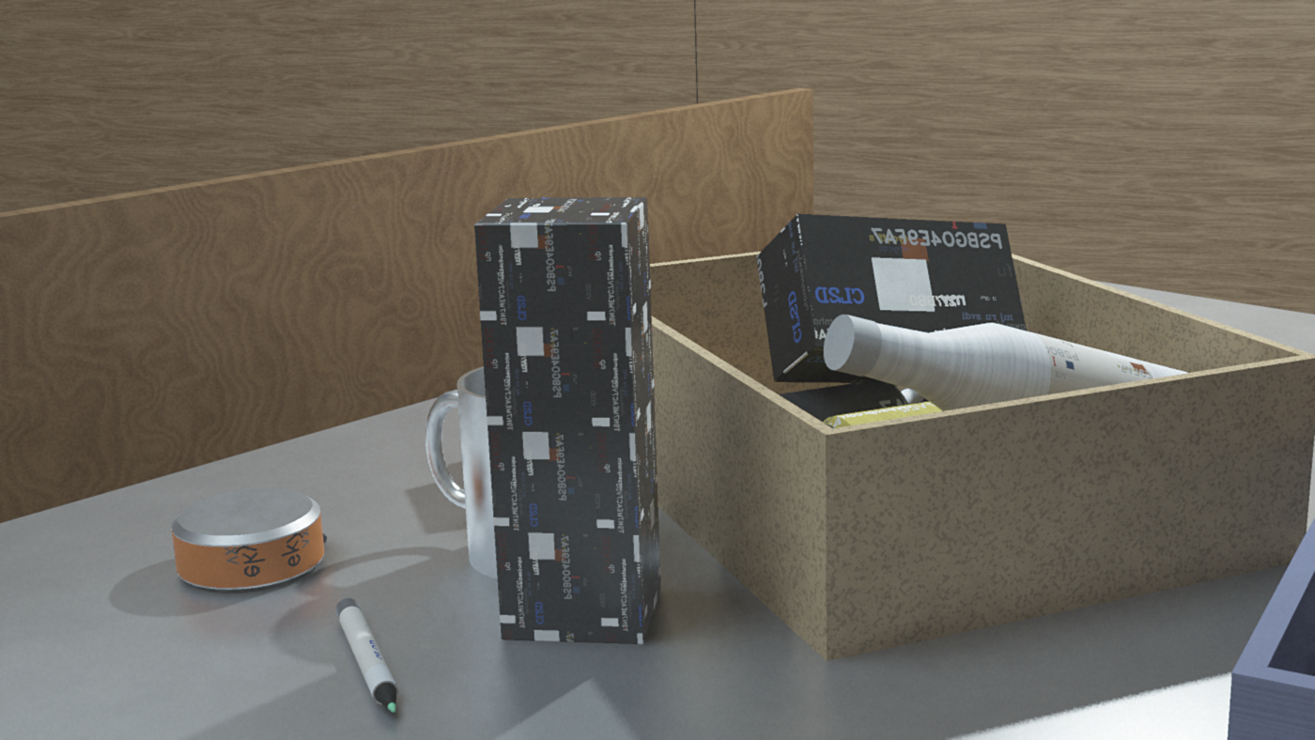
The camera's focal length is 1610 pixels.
1. What distance is point (x=426, y=478) from the camera at, in centimeters?
108.9 cm
2. Looking at this photo, is the box seen at (x=879, y=283) or the marker seen at (x=367, y=654) farther from where the picture was taken?
the box
3. What's nearer the camera in this picture, point (x=1254, y=377) or point (x=560, y=186)?
point (x=1254, y=377)
4. Estimate the distance between the camera and point (x=469, y=542). Report lengths in centimeters.
94.1 cm
5. Depth to the can seen at (x=248, y=540), please. Report lengths in centimeters.
90.4 cm
6. Work out how far point (x=61, y=511) is from the camera's viewpoint. Report lengths in centimeters.
105.1 cm
